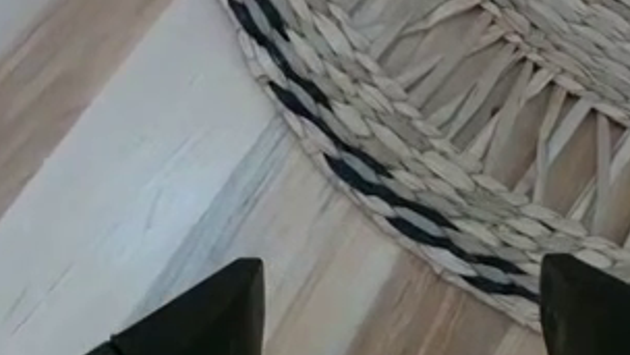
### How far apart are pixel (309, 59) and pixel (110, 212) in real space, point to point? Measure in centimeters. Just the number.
6.8

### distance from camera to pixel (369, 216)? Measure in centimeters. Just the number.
18.4

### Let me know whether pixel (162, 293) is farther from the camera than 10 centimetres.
yes

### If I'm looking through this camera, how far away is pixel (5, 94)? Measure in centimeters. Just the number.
18.6

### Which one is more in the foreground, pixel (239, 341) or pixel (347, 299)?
pixel (239, 341)

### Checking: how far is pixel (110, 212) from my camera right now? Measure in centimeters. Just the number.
18.2

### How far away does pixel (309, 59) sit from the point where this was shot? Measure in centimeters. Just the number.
18.8

